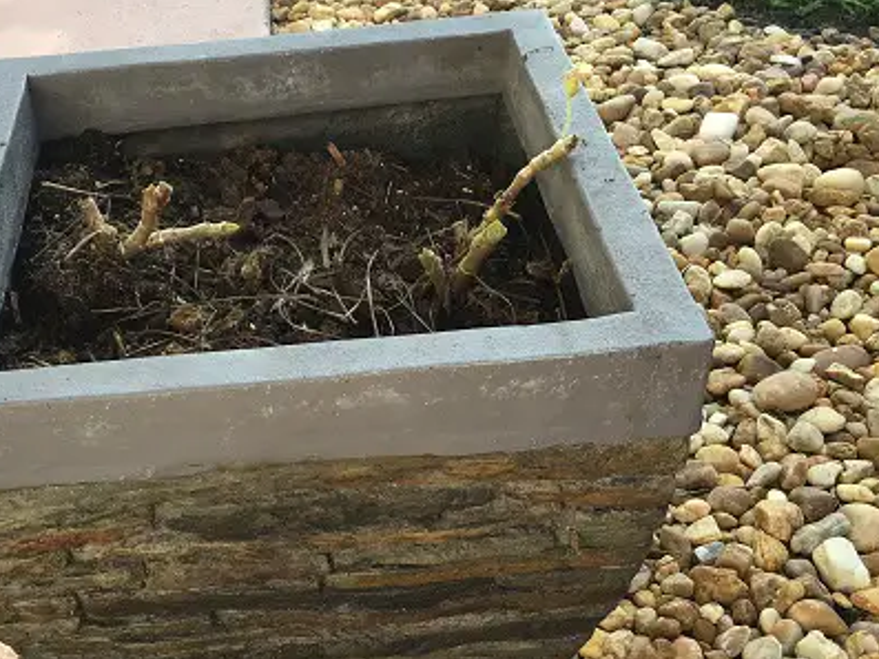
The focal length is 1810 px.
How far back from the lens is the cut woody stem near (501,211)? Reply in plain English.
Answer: About 95.4 cm from the camera.
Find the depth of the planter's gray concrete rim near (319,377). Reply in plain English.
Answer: About 84.1 cm.
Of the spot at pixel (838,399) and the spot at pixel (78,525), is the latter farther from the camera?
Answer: no
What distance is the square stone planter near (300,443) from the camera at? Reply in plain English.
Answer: It's roughly 86.3 cm from the lens.
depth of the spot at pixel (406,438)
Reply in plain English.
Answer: Somewhere near 86.5 cm.
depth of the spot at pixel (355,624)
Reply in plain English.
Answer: Approximately 96.5 cm.
